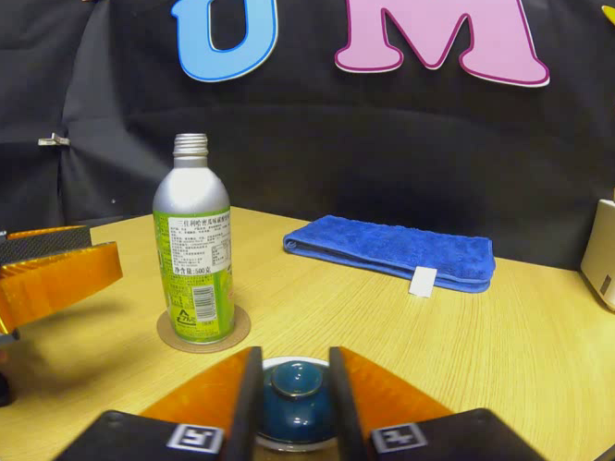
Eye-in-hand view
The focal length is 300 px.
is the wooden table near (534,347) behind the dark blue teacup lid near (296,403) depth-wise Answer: yep
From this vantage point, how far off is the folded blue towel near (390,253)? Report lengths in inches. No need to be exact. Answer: 18 inches
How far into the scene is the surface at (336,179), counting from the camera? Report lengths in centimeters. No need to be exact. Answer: 59 centimeters
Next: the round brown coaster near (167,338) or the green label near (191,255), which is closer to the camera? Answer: the green label
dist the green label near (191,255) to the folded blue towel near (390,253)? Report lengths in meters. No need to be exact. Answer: 0.33 meters
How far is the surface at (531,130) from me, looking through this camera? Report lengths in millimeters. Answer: 356 millimeters
